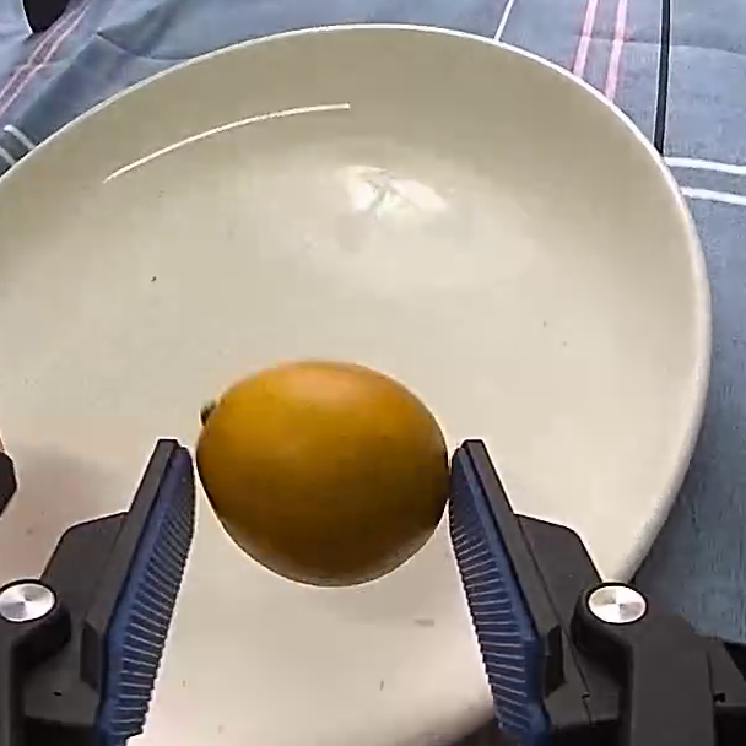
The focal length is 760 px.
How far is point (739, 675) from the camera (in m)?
0.067
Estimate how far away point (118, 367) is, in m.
0.235
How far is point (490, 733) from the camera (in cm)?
13.9
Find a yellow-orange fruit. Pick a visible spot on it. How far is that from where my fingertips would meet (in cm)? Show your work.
Where the fingertips would meet: pixel (327, 478), depth ≈ 12.9 cm
Yellow-orange fruit: pixel (324, 472), depth ≈ 11.0 cm
Forward = object depth - fingertip depth = 11.0 - 12.9 = -1.9 cm
Right of the fingertips ≈ -0.1 cm
Down from the fingertips ≈ -0.6 cm
Total distance = sqrt(forward^2 + right^2 + down^2) = sqrt((-1.9)^2 + (-0.1)^2 + (-0.6)^2) = 2.0 cm
